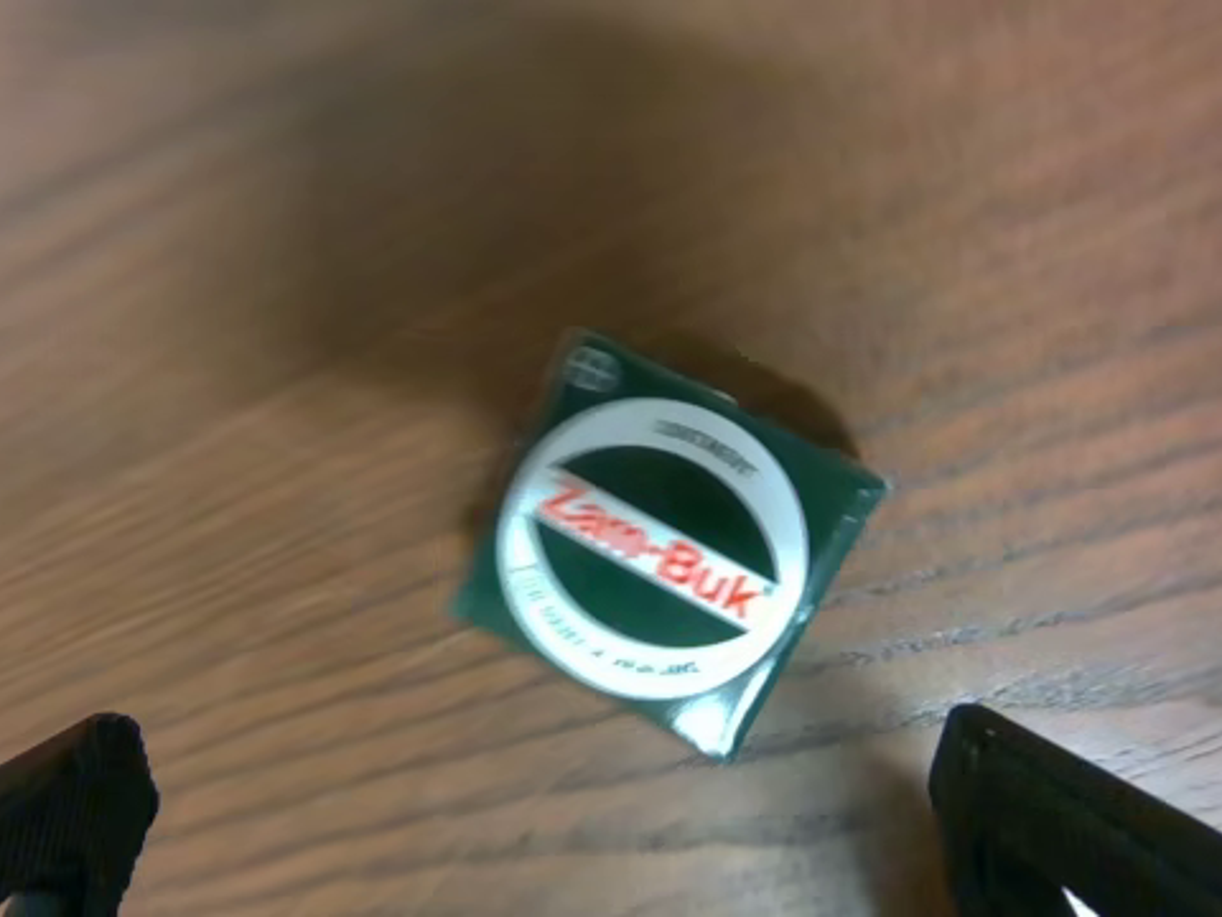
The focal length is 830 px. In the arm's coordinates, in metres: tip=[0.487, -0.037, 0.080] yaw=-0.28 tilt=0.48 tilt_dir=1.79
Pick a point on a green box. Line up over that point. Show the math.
Green box: at (663, 546)
Where the gripper would land: (594, 630)
Offset right in the image ~ 0.013 m
Offset up in the image ~ 0.016 m
Image right, in the arm's axes = (cos(yaw), sin(yaw)) = (cos(-0.28), sin(-0.28)) = (0.961, -0.276)
Image up, in the arm's axes = (-sin(yaw), cos(yaw)) = (0.276, 0.961)
Move = offset right * image right + offset up * image up = 0.013 * (0.961, -0.276) + 0.016 * (0.276, 0.961) = (0.017, 0.012) m
New position = tip + move = (0.487, -0.037) + (0.017, 0.012) = (0.504, -0.025) m
Length of the move = sqrt(0.017**2 + 0.012**2) = 0.021 m
Already lined up (within 0.02 m)? 0.021 >= 0.02, so no
